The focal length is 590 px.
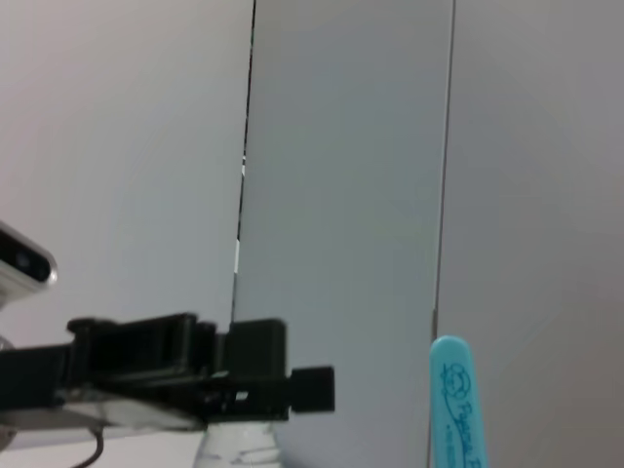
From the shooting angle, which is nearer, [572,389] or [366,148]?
[572,389]

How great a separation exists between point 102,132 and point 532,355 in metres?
0.589

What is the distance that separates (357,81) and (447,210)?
214mm

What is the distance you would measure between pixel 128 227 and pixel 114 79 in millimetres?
196

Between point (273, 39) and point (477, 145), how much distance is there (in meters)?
0.421

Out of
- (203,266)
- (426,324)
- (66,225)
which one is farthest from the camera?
(203,266)

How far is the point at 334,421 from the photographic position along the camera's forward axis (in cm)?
67.2

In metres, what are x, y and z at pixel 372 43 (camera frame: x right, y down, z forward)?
(0.062, -0.219, 0.675)

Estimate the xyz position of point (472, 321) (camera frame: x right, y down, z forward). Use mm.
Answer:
(138, 77, 532)

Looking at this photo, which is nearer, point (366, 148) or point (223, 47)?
point (366, 148)

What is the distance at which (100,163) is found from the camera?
77.5cm

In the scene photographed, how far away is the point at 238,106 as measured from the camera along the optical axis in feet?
2.895

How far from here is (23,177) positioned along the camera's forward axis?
726 mm

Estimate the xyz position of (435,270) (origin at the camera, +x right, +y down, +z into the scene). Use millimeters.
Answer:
(113, 34, 572)

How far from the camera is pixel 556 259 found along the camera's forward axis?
475mm

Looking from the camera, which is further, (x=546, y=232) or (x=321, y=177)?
(x=321, y=177)

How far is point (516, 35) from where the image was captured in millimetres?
523

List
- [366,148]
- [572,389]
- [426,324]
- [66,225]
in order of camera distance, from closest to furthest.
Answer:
[572,389] → [426,324] → [366,148] → [66,225]

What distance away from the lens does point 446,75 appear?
1.915 feet

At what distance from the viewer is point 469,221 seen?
54.4cm

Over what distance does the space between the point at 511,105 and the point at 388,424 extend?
1.088 feet

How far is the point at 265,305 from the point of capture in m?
0.807

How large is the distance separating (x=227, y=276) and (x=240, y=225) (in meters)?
0.078
